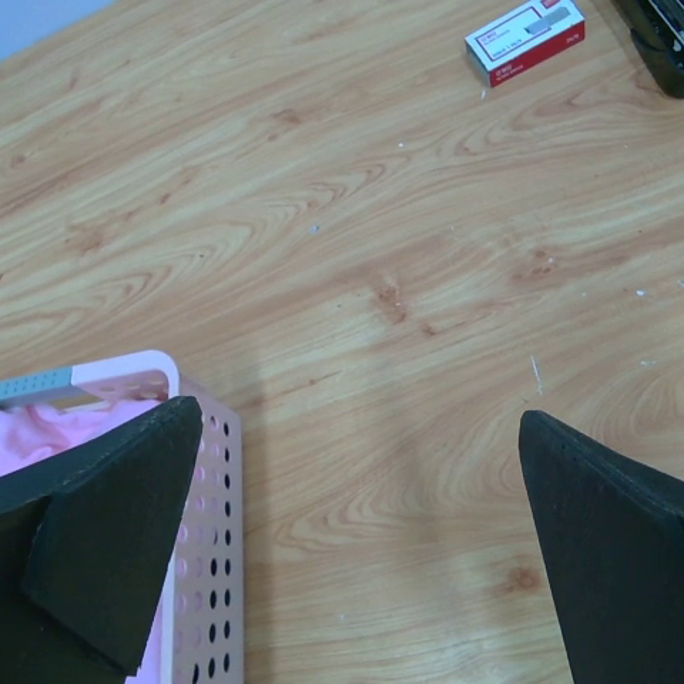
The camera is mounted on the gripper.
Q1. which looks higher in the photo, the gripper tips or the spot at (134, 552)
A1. In the photo, the gripper tips appear higher than the spot at (134, 552).

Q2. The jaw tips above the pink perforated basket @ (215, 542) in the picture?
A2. Yes.

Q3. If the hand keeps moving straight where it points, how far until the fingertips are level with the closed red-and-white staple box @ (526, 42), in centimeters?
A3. I'd say 30.5 cm.

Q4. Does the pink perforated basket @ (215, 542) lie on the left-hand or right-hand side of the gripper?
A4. Confirmed: left.

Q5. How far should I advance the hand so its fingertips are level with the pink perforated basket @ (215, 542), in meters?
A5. 0.022 m or so.

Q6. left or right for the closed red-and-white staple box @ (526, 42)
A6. Right, no doubt.

